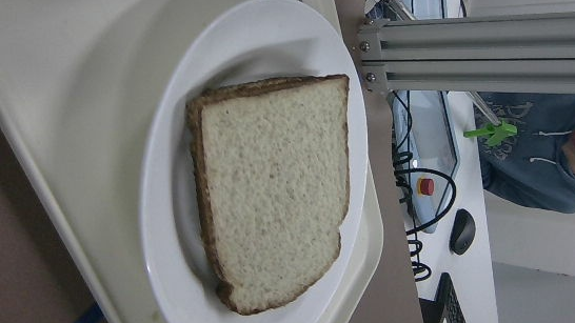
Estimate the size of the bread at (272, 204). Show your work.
Physical span ≈ 14.3 cm
Endpoints: (266, 80), (278, 306)
Span in the image = √((278 - 266)² + (306 - 80)²) = 226 px
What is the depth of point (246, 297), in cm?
28.7
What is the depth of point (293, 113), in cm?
28.8
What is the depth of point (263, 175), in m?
0.28
